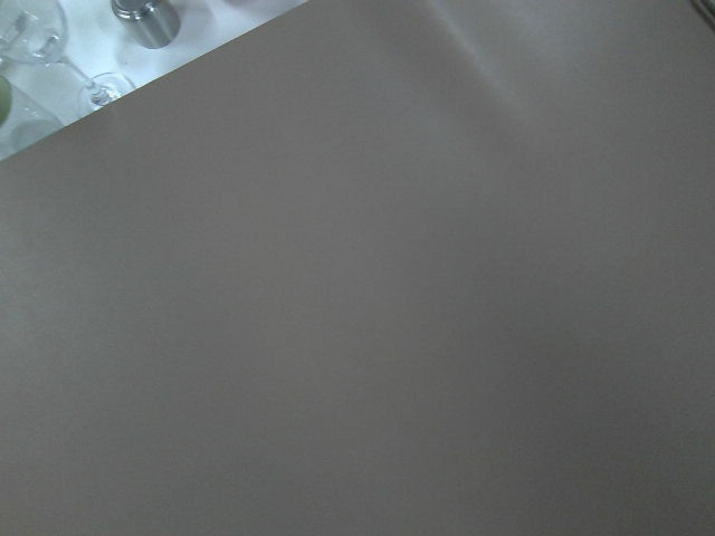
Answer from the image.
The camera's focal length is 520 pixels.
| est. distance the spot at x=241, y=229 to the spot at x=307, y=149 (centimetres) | 8.6 |
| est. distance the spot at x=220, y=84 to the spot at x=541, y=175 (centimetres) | 28.1 |
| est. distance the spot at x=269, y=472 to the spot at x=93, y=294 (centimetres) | 20.5 |
